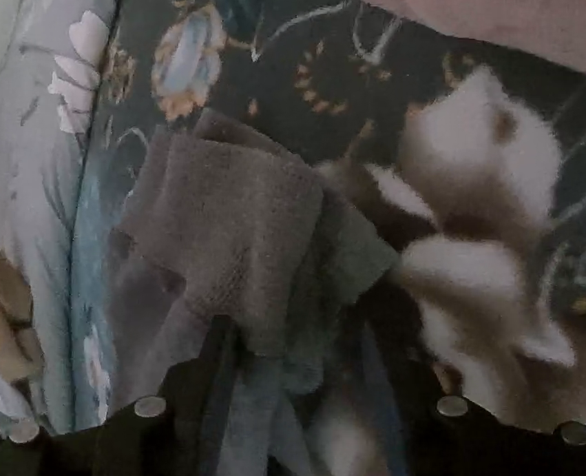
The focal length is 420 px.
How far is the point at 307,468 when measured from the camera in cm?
15.5

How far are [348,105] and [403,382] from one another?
89 mm

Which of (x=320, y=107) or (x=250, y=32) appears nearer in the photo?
(x=320, y=107)

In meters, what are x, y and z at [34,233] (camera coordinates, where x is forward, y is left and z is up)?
(0.403, 0.284, 0.002)

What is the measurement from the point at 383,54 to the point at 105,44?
296mm

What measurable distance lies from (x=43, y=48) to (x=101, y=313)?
266 mm

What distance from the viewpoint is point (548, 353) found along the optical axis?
0.09 meters

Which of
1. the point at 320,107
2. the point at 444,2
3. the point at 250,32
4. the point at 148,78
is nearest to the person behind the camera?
the point at 444,2

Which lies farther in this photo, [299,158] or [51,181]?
[51,181]

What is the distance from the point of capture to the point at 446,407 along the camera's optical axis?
0.08 m

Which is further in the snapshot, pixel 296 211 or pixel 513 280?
pixel 296 211

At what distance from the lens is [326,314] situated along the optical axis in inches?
5.47

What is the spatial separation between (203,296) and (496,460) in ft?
0.32

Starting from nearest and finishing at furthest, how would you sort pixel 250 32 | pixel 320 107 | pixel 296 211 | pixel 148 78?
pixel 296 211, pixel 320 107, pixel 250 32, pixel 148 78

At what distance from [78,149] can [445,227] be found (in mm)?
357

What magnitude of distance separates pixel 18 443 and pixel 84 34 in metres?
0.34

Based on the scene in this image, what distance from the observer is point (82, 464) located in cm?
6.5

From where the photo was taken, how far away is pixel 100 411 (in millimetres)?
399

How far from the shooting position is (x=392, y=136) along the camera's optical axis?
12.2 cm

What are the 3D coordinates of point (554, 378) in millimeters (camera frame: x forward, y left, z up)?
(88, -65, -36)

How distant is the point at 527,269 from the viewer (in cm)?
9.4

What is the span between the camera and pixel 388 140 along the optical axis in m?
0.12

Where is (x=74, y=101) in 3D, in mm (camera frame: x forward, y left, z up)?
(334, 200, 122)
